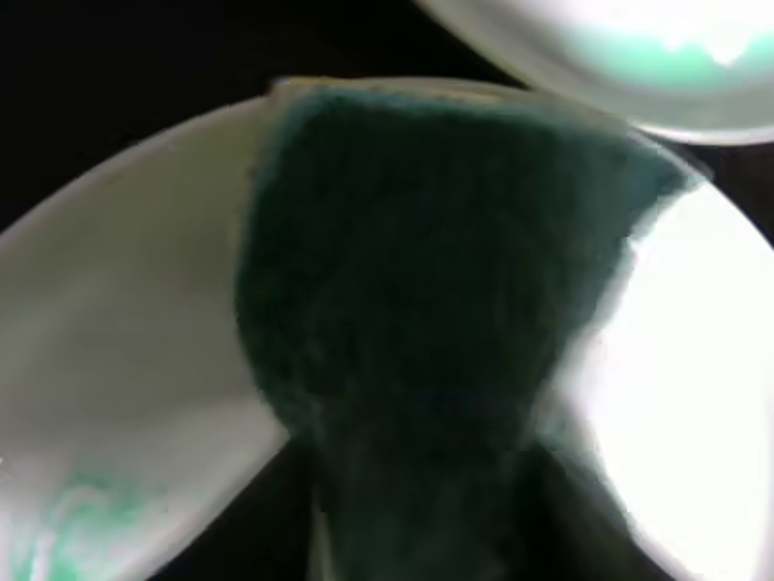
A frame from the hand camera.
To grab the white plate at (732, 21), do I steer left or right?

Going by the photo, right.

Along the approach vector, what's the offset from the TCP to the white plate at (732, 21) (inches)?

Approx. 2.5in.

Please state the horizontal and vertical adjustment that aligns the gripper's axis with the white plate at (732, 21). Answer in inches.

Shift 2.6in to the right and 2.3in up.

